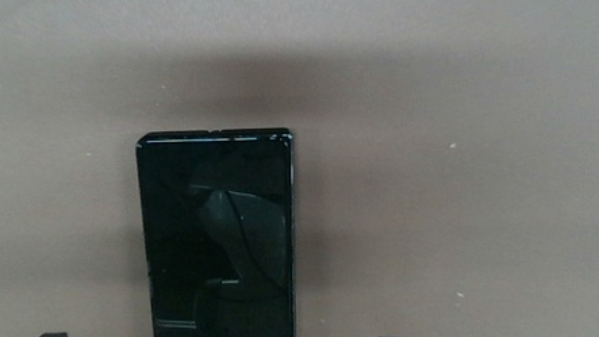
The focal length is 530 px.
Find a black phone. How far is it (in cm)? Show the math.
Location: (215, 190)
Edge pixels: (150, 277), (292, 275)
Size in the image = sqrt((292 - 150)^2 + (277 - 275)^2) = 142 px
Actual size: about 6.8 cm
Distance from the camera = focal length * actual size / size in the image = 530 * 6.8 / 142 = 25.4 cm
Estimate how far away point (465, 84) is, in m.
0.236
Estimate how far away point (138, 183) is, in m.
0.249
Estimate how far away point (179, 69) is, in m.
0.234
